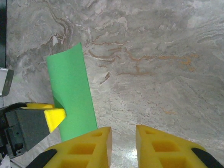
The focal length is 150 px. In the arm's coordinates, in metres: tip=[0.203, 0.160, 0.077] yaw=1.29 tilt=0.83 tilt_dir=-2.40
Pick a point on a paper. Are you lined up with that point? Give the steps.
Paper: pixel (72, 91)
Where the gripper would land, going straight down: (169, 110)
Gap right in the picture ≈ -0.163 m
Gap up in the picture ≈ 0.004 m
Picture right, in the arm's axes = (cos(yaw), sin(yaw)) = (cos(1.29), sin(1.29)) = (0.277, 0.961)
Picture up, in the arm's axes = (-sin(yaw), cos(yaw)) = (-0.961, 0.277)
Move = gap right × picture right + gap up × picture up = -0.163 × (0.277, 0.961) + 0.004 × (-0.961, 0.277) = (-0.049, -0.156) m
Target = tip + move = (0.203, 0.160) + (-0.049, -0.156) = (0.154, 0.004) m
Length of the move = √((-0.049)² + (-0.156)²) = 0.164 m
Lined up (within 0.02 m)? 0.164 ≥ 0.02, so no
